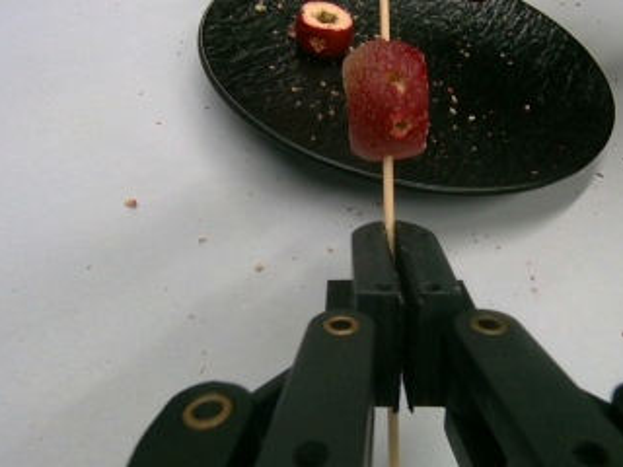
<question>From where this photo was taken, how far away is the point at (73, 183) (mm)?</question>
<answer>169mm</answer>
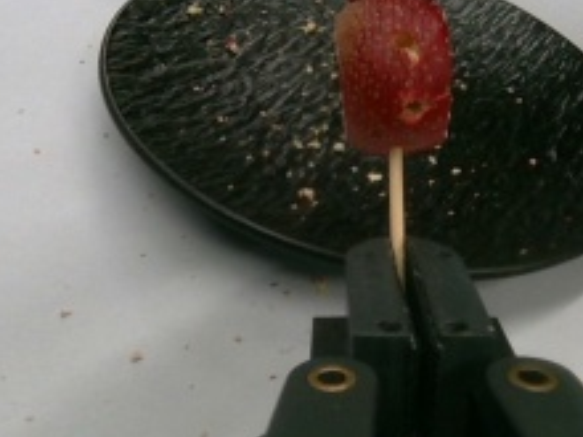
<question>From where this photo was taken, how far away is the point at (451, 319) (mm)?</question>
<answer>78mm</answer>
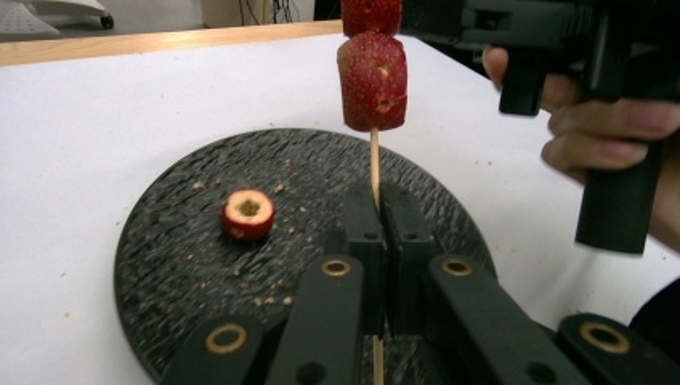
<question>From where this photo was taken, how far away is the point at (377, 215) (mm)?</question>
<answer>90mm</answer>
